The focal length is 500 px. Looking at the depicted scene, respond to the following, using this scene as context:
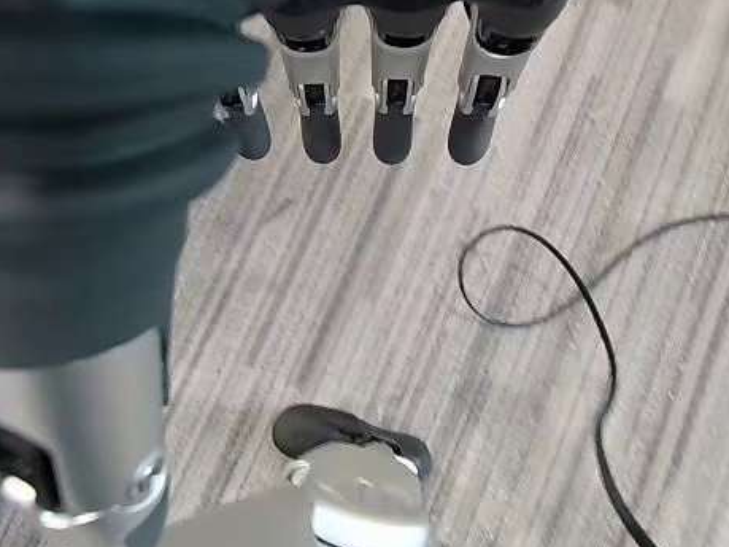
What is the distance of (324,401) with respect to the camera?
0.600 meters

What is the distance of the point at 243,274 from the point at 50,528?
1.798 feet

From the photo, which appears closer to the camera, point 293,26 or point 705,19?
point 293,26

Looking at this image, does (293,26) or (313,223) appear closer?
(293,26)

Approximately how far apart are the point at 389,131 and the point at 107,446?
0.147 meters

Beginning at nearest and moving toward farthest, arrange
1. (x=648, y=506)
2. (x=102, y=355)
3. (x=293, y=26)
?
(x=102, y=355)
(x=293, y=26)
(x=648, y=506)

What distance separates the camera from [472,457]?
59.1 cm

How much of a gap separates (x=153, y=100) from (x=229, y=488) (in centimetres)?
61.0

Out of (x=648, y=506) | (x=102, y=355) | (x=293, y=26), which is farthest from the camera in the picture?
(x=648, y=506)

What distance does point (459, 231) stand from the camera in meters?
0.629

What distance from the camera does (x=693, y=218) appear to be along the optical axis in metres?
0.630

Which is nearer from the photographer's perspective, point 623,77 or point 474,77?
point 474,77

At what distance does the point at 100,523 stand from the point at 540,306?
23.42 inches

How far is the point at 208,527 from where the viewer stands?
22.9 cm

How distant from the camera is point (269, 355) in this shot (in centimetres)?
60.3

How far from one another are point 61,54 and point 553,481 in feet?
2.122

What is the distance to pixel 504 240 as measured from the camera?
62.8 cm

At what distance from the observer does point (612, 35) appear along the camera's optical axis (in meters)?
0.660

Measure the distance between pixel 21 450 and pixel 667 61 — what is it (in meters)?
0.788

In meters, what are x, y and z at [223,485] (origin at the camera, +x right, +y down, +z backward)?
(-0.166, 0.247, -0.585)

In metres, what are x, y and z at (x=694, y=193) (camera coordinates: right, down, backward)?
(0.407, -0.099, -0.634)

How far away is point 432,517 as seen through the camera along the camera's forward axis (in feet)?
1.919

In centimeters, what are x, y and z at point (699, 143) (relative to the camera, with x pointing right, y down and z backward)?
(41.8, -16.2, -64.1)
